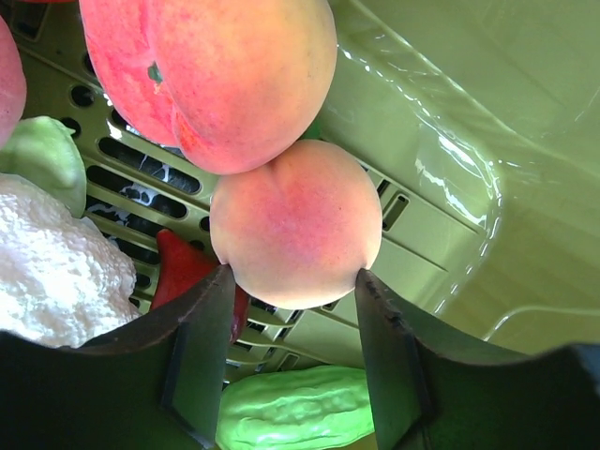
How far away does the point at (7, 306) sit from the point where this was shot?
4.8 inches

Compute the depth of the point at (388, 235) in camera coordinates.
8.8 inches

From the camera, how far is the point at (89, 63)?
6.0 inches

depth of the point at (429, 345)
2.8 inches

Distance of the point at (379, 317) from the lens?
4.1 inches

